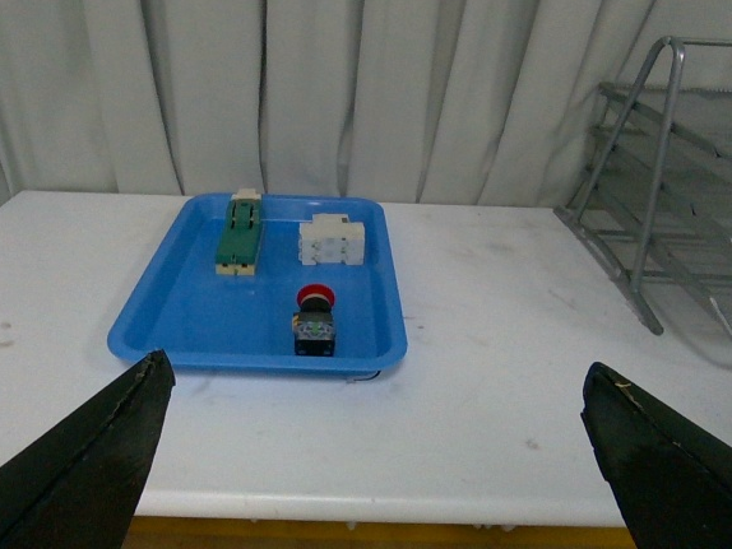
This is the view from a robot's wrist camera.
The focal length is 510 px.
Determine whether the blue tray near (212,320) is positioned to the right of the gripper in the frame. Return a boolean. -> false
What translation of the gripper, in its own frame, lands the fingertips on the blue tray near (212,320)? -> left by 4.7 inches, down by 9.7 inches and forward by 13.0 inches
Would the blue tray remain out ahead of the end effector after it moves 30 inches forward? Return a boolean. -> false
